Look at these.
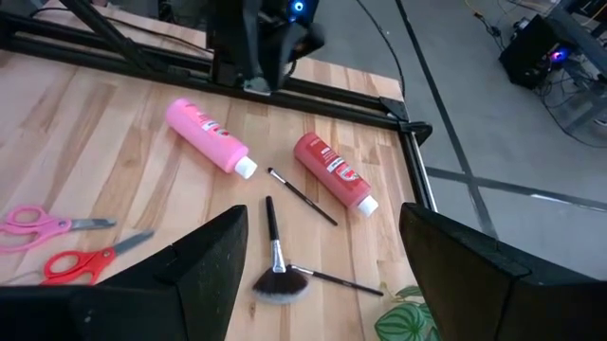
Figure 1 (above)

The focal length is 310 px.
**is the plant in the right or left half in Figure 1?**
Right.

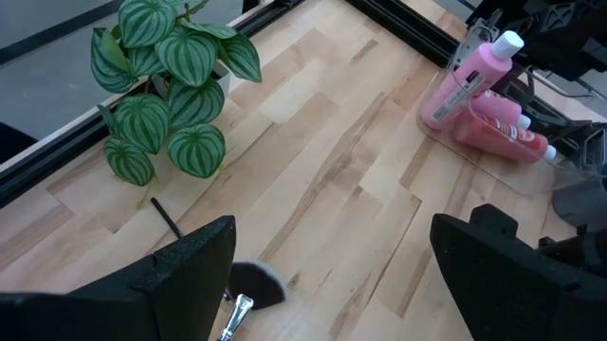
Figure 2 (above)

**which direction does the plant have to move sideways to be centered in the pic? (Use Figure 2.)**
Right.

